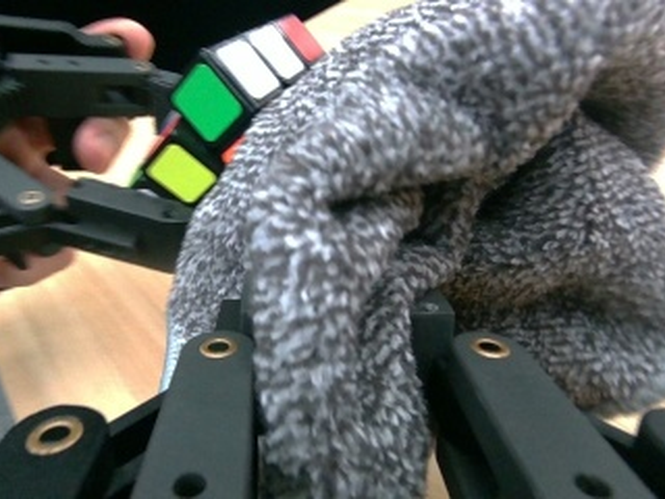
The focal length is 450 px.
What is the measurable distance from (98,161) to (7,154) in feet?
0.109

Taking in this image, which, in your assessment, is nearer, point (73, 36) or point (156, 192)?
point (156, 192)

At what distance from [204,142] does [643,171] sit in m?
0.097

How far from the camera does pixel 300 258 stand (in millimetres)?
66

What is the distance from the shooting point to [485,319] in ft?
0.349

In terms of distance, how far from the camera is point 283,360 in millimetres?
64

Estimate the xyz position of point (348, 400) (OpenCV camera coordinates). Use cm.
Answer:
(0.2, 2.1, 6.4)

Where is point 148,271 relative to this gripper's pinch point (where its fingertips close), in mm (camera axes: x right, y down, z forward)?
(-122, 8, 181)

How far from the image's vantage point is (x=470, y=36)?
0.232 ft

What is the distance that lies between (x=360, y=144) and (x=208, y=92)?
59 mm

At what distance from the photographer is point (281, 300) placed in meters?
0.066

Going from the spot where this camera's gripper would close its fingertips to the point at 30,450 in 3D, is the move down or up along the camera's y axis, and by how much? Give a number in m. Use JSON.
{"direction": "down", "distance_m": 0.018}

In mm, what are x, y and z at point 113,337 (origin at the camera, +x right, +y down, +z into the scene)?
(-131, 53, 257)

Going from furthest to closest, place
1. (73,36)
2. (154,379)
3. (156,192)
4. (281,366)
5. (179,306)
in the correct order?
(154,379) > (73,36) > (156,192) > (179,306) > (281,366)

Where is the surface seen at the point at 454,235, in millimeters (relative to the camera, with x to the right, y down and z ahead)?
(23, -3, 90)

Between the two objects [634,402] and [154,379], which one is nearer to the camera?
[634,402]

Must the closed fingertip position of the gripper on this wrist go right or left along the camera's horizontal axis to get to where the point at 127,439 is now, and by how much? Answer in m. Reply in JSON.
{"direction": "left", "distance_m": 0.027}

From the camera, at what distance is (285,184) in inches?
2.71

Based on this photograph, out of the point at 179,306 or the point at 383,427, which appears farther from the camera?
the point at 179,306

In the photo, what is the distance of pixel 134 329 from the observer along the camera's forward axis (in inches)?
10.22

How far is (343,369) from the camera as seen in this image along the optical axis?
0.064m

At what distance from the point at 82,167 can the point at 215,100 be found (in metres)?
0.099

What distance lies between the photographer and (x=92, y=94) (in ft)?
0.517

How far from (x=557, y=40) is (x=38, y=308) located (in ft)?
1.072

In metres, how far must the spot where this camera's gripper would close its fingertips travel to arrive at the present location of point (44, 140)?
0.135

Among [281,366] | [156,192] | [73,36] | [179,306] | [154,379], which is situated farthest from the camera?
[154,379]

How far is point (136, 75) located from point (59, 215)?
0.230ft
